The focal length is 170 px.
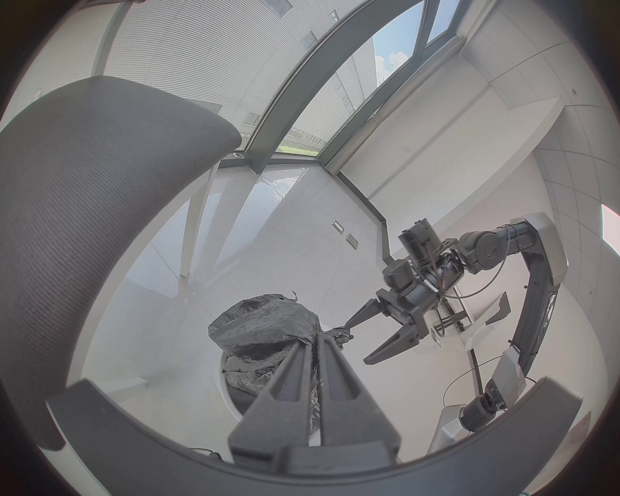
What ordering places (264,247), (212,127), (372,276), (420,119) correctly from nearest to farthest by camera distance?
(212,127) → (264,247) → (372,276) → (420,119)

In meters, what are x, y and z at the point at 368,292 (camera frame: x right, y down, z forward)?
(0.381, 0.284, 1.046)

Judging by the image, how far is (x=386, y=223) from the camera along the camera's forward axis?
228.3 cm

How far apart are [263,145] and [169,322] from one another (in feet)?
3.27

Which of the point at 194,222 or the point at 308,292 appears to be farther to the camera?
the point at 308,292

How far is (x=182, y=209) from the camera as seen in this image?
1.775ft

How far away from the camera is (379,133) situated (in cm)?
195.0

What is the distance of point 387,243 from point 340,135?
1.50 meters

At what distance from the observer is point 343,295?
863 millimetres

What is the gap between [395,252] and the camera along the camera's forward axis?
58.81 inches

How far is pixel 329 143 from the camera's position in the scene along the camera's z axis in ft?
6.56

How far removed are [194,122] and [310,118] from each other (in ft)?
5.08

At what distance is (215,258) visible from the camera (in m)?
0.54

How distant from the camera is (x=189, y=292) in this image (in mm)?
419

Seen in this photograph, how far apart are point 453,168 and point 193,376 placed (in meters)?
3.03

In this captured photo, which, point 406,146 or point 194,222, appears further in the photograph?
point 406,146

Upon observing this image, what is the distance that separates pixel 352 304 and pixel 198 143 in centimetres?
90.5

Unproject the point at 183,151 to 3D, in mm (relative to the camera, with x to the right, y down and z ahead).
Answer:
(-103, -79, 104)

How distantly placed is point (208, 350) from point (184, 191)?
415mm

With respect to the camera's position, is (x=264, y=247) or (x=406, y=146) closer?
(x=264, y=247)

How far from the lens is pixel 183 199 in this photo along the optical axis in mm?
177

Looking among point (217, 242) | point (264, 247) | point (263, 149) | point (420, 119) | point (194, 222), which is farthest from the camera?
point (420, 119)

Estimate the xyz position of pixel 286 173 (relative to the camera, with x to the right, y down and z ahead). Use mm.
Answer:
(-198, -624, 1303)
